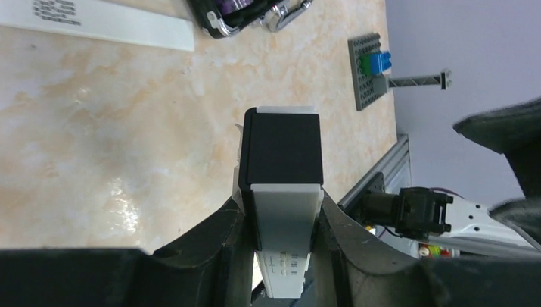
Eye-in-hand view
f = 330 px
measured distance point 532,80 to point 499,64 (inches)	2.7
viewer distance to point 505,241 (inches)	19.1
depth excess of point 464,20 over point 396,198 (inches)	3.8
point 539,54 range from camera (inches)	24.5
